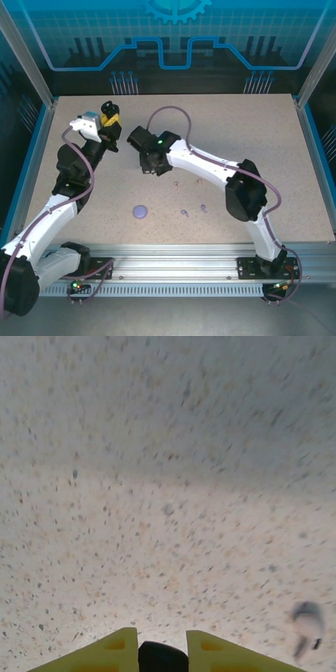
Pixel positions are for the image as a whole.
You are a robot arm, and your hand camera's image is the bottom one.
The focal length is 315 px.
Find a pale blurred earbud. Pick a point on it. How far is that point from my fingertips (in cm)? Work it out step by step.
Where the fingertips would meet: at (164, 646), depth ~ 9.3 cm
Pale blurred earbud: at (306, 621), depth ~ 18.8 cm
Forward = object depth - fingertip depth = 18.8 - 9.3 = 9.5 cm
Right of the fingertips ~ 8.7 cm
Down from the fingertips ~ 2.1 cm
Straight-line distance = sqrt(forward**2 + right**2 + down**2) = sqrt(9.5**2 + 8.7**2 + 2.1**2) = 13.1 cm
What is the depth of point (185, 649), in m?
0.198
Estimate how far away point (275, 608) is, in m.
0.191
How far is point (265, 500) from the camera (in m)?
0.187
